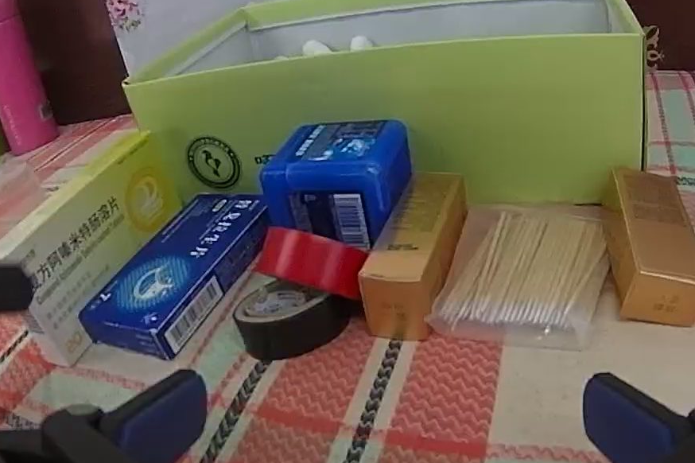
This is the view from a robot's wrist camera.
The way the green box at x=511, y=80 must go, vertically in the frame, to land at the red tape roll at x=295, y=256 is down.
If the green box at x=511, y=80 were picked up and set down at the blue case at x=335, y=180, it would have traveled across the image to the left.
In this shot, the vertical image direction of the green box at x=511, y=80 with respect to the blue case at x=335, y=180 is up.
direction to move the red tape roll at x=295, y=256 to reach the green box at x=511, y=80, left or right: right
